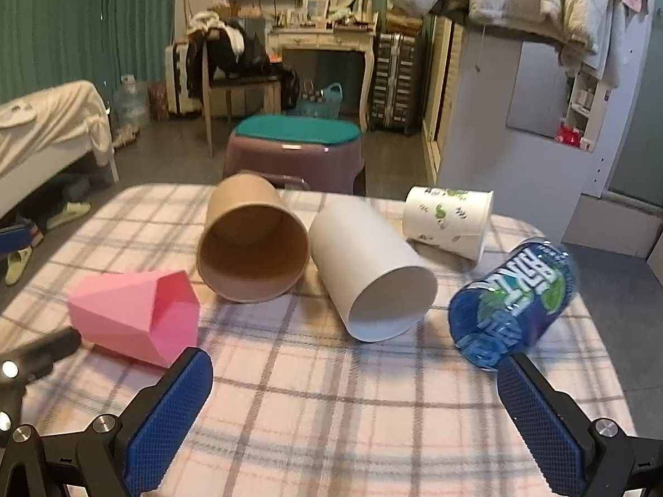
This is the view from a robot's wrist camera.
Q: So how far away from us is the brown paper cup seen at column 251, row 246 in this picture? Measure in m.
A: 0.325
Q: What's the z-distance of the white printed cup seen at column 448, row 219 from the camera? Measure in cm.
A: 30.5
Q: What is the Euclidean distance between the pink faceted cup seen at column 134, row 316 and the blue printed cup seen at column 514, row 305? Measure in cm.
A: 23.5
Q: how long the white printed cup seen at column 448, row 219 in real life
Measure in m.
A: 0.083
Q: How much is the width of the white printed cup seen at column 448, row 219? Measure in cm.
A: 5.8
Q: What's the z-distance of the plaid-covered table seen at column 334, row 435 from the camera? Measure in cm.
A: 18.5
